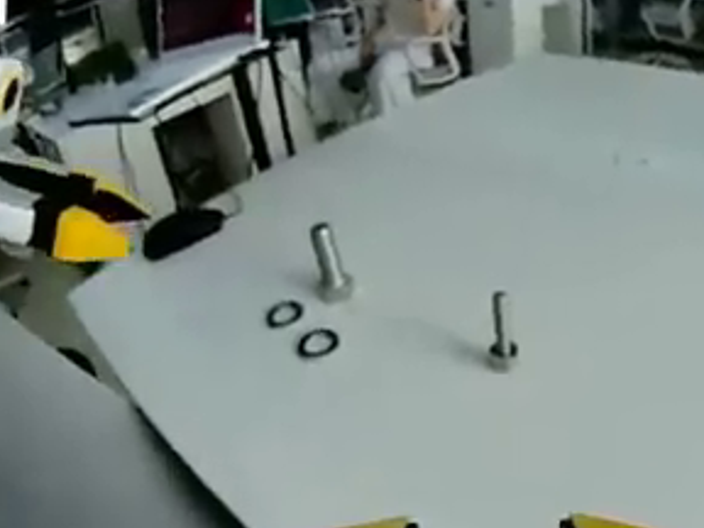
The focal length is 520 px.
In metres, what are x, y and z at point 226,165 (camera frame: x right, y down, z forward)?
(-0.709, -0.541, 2.768)

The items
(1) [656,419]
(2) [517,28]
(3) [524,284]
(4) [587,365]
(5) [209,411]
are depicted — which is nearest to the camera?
(1) [656,419]

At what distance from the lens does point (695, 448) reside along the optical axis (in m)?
0.243

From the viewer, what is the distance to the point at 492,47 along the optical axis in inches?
137.33

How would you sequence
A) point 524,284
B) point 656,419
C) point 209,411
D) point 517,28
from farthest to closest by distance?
point 517,28 > point 524,284 > point 209,411 > point 656,419

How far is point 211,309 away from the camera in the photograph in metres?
0.497

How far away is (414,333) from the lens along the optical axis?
1.302 feet

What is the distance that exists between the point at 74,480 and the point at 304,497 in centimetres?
16.9

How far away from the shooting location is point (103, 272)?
25.03 inches

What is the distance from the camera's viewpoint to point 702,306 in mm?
338

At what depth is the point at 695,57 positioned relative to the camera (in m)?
3.482

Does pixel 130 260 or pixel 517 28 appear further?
pixel 517 28

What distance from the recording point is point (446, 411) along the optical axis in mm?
324

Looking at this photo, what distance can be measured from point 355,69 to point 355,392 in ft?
8.714

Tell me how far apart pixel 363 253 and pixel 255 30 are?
1.612ft

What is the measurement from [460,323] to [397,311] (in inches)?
2.28

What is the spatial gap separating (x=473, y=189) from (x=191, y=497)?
44.5cm

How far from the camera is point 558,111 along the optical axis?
2.555ft

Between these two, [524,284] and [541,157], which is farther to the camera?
[541,157]

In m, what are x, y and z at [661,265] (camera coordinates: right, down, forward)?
(0.268, -0.001, 0.393)

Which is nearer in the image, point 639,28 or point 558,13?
point 558,13

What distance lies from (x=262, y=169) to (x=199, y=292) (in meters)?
0.631

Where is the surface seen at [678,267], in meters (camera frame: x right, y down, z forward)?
(0.281, 0.000, 0.385)
